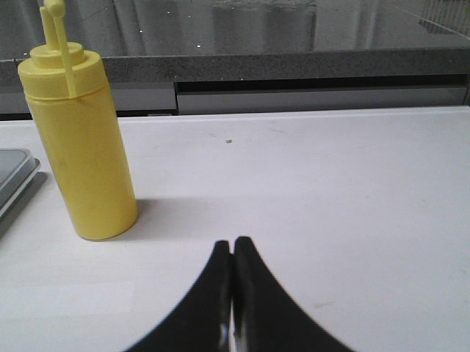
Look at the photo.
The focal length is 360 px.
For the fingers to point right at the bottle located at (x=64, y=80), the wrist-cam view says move up.
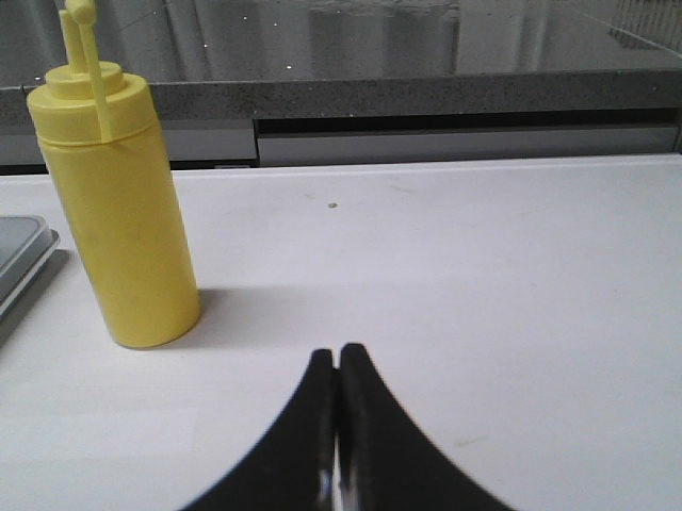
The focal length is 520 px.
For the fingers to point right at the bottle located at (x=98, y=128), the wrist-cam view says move up.
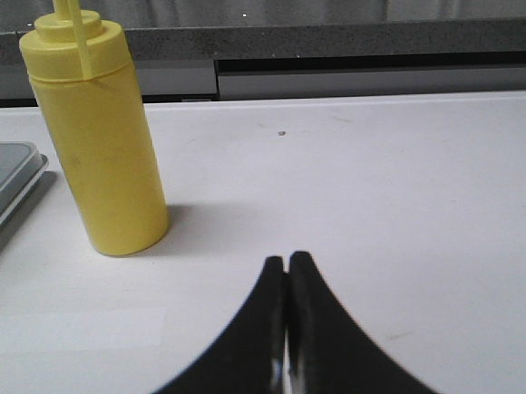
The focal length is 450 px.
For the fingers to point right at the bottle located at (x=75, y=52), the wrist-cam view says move up.
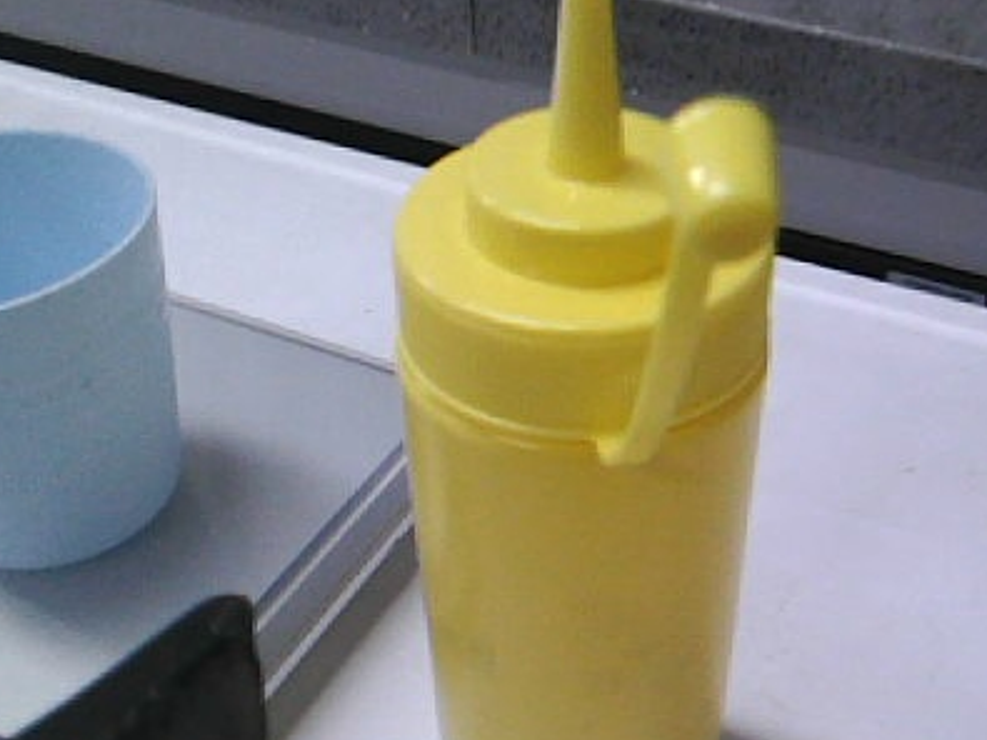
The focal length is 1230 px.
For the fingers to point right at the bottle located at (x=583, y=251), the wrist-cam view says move up.
